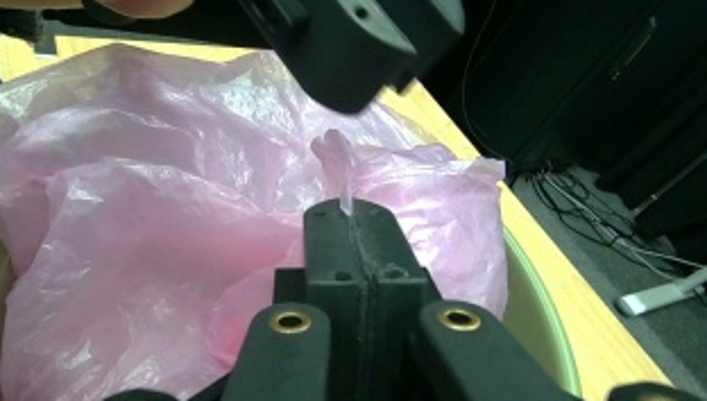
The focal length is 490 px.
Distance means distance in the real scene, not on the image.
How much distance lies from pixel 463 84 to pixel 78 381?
5.965ft

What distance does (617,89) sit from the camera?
1.823 meters

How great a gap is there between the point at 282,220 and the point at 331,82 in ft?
0.184

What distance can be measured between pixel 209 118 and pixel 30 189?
5.8cm

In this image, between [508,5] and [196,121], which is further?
[508,5]

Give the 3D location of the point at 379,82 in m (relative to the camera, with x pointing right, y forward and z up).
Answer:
(0.005, 0.091, 0.022)

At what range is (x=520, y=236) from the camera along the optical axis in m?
0.597

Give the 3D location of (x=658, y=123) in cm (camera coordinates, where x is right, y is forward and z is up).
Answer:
(122.4, 211.9, 31.1)

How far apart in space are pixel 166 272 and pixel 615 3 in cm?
171.7

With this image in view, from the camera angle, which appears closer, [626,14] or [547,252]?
[547,252]

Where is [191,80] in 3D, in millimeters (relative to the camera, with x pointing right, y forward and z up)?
(-55, 164, 41)

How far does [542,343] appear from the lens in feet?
0.661

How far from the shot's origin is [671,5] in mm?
1548

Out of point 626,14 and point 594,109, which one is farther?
point 594,109

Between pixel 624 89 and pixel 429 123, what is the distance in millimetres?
1474

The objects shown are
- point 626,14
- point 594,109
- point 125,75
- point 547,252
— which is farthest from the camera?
point 594,109

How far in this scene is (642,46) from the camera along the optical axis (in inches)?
63.35

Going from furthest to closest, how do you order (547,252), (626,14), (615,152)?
1. (615,152)
2. (626,14)
3. (547,252)

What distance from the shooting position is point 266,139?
0.531 ft

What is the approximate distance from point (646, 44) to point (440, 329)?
74.94 inches

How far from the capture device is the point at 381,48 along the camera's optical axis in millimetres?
80

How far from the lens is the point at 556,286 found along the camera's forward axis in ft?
1.842

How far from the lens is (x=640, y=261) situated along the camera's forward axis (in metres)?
2.033
